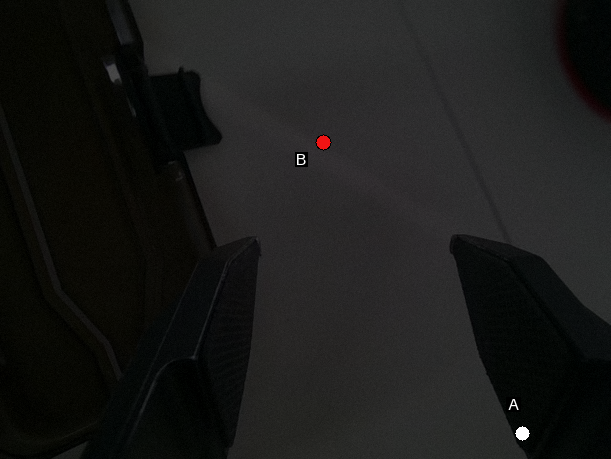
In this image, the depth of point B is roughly 19 cm.
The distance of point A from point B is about 15 cm.
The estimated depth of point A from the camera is 7 cm.
